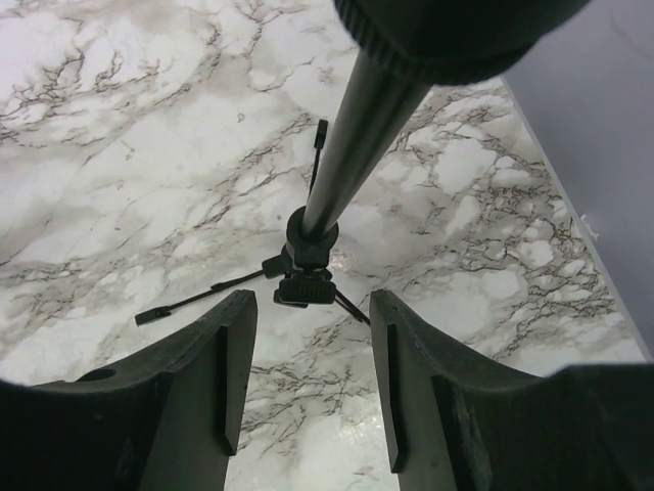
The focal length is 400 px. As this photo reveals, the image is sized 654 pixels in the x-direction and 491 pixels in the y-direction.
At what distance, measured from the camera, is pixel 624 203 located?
1.072 ft

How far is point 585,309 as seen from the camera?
0.330m

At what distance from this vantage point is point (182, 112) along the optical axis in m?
0.308

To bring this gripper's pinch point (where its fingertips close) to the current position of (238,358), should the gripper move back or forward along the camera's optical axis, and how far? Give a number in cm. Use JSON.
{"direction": "back", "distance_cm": 3.0}

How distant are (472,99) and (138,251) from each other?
296 mm

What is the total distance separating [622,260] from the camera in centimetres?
34.2

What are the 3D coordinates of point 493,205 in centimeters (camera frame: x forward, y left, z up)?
(33.1, -13.5, 3.5)

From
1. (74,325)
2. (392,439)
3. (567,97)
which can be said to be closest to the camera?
(392,439)

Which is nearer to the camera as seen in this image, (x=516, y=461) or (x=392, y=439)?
(x=516, y=461)

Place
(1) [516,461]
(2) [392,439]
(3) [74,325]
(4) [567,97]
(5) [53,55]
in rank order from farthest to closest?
(4) [567,97], (5) [53,55], (3) [74,325], (2) [392,439], (1) [516,461]

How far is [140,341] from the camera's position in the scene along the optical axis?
0.922 ft

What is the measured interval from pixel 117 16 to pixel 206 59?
0.253 ft

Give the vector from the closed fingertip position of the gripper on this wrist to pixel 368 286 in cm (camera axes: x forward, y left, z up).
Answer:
(15.9, -3.6, -1.0)

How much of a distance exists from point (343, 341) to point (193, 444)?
224 mm

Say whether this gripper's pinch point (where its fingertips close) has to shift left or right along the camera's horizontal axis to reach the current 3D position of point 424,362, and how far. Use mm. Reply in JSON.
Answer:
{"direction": "right", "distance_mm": 25}

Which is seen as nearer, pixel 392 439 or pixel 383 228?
pixel 392 439

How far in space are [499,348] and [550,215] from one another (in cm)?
12.1

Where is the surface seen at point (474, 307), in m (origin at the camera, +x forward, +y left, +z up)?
(0.317, -0.115, -0.047)

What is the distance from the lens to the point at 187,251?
0.294 m

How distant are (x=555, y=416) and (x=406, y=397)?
0.174 feet

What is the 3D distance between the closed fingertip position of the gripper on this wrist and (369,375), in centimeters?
17.1

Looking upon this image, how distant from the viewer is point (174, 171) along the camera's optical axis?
0.301 metres

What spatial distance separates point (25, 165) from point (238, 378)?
0.275 metres

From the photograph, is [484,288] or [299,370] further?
[484,288]

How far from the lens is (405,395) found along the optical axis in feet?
0.285

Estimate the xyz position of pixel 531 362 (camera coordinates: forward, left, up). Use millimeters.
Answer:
(317, -161, -91)

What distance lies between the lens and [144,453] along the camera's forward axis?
0.061 meters
